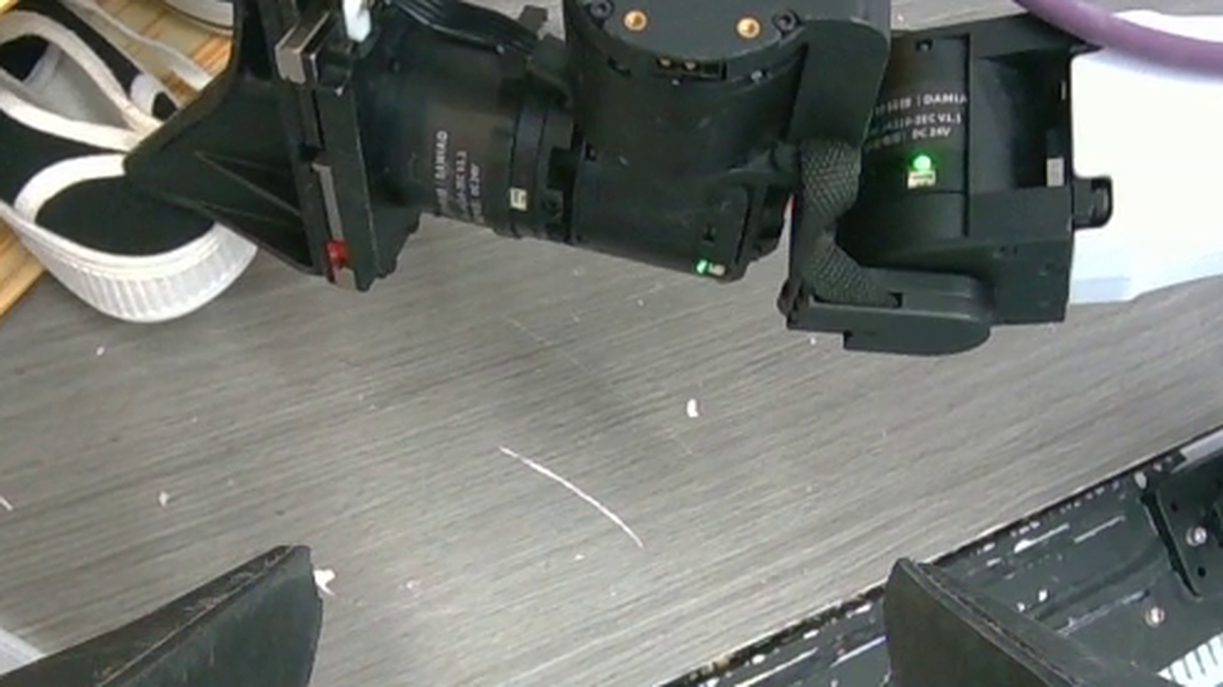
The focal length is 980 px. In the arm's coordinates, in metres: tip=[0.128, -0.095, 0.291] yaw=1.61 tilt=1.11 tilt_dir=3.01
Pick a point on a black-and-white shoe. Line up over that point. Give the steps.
Black-and-white shoe: pixel (31, 120)
Going straight down, the gripper lands at: (392, 624)
Error right in the picture ≈ -0.141 m
Error up in the picture ≈ 0.166 m
Picture right, in the arm's axes = (cos(yaw), sin(yaw)) = (cos(1.61), sin(1.61)) = (-0.039, 0.999)
Picture up, in the arm's axes = (-sin(yaw), cos(yaw)) = (-0.999, -0.039)
Move = error right * picture right + error up * picture up = -0.141 * (-0.039, 0.999) + 0.166 * (-0.999, -0.039) = (-0.160, -0.147) m
New position = tip + move = (0.128, -0.095) + (-0.160, -0.147) = (-0.032, -0.242) m
Length of the move = sqrt((-0.160)^2 + (-0.147)^2) = 0.217 m
Lined up already (within 0.02 m)? 0.217 >= 0.02, so no
